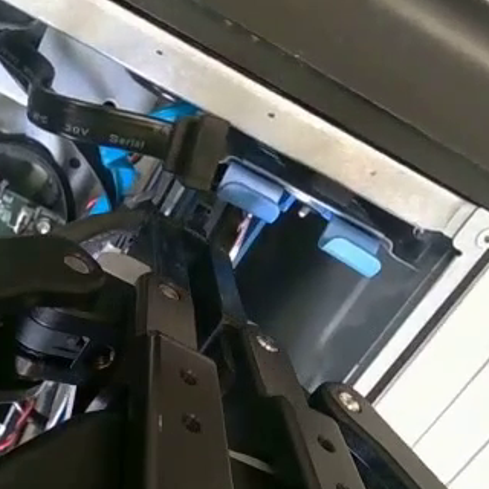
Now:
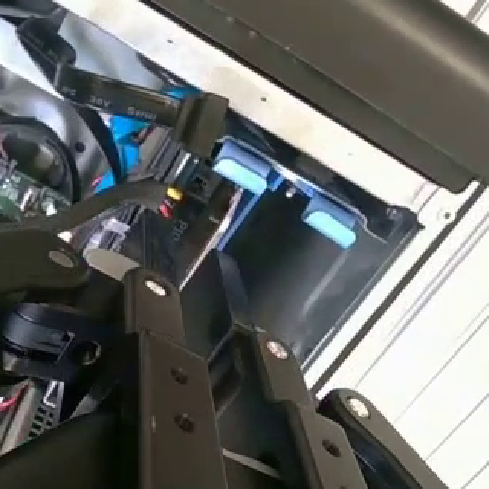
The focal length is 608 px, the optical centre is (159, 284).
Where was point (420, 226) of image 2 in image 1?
[457, 252]
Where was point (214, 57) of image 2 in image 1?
[212, 69]
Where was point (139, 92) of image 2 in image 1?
[123, 117]
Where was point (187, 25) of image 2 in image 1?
[178, 33]
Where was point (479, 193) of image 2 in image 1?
out of view
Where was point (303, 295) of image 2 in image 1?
[321, 323]
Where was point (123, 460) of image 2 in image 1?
on the gripper
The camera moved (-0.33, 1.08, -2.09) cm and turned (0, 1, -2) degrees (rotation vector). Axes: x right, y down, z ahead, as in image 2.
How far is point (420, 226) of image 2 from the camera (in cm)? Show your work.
Match in image 1: (457, 252)
Lens distortion: small
Without the rotation = (457, 252) rotated by (0, -1, 2) degrees = (445, 262)
Parallax in y = 262 - 226 = 36 px
Pixels from centre = 262 - 284 = -22 px
Depth = (focal length * move down - pixels from centre * move ahead) / parallax = (608 * 1.08 - (-22) * (-2.09)) / 36 = (656.64 - 45.98) / 36 = 610.66 / 36 = 17.0 cm
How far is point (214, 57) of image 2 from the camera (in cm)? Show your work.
Match in image 1: (212, 69)
Lens distortion: small
Without the rotation = (212, 69) rotated by (0, -1, 2) degrees = (209, 71)
Parallax in y = 71 - 57 = 14 px
Pixels from centre = 71 - 284 = -213 px
Depth = (focal length * move down - pixels from centre * move ahead) / parallax = (608 * 1.08 - (-213) * (-2.09)) / 14 = (656.64 - 445.17) / 14 = 211.47 / 14 = 15.1 cm
